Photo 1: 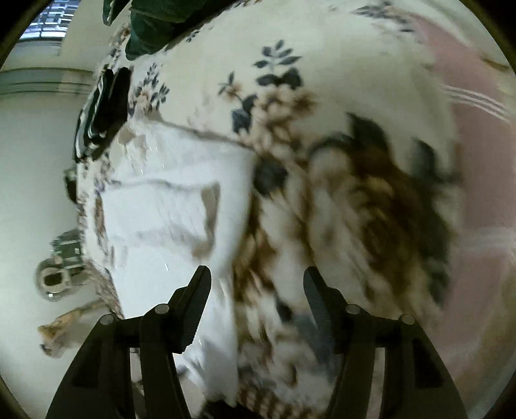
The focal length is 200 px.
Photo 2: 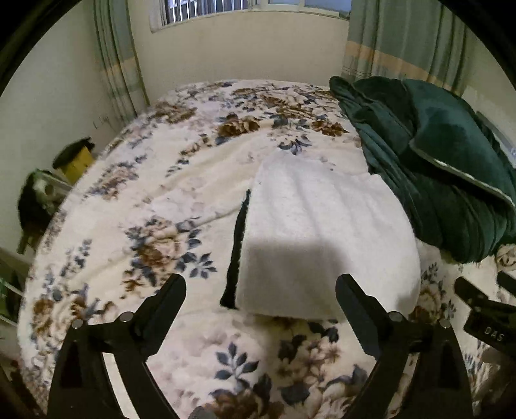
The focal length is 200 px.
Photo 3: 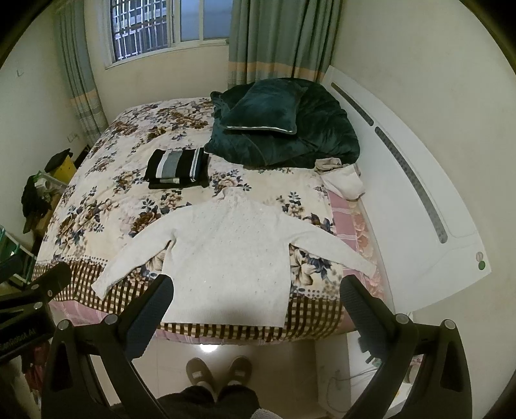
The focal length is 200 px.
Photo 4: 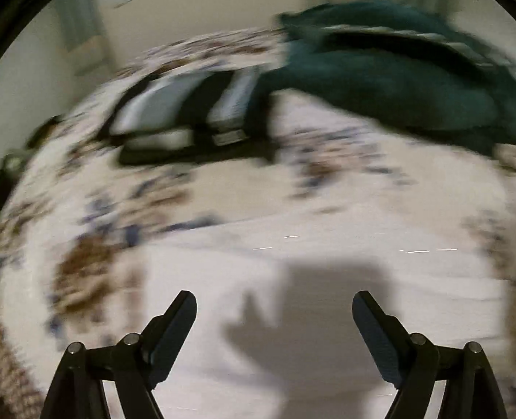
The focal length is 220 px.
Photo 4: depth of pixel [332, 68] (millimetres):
375
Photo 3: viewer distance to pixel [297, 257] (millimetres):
736
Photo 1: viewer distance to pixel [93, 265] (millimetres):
756
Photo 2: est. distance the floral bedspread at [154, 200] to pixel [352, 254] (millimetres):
427
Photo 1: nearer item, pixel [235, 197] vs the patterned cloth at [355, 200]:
patterned cloth at [355, 200]
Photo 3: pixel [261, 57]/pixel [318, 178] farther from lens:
pixel [261, 57]
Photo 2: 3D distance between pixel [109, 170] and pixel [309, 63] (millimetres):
1220
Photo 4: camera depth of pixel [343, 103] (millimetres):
381
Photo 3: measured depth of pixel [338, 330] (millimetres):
610
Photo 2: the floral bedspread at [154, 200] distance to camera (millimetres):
424
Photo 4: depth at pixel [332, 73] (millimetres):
372
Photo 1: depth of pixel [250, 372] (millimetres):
265
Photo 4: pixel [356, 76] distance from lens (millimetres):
342
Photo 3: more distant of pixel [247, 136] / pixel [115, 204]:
pixel [247, 136]
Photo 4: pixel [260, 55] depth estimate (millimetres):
547
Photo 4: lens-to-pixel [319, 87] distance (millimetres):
399
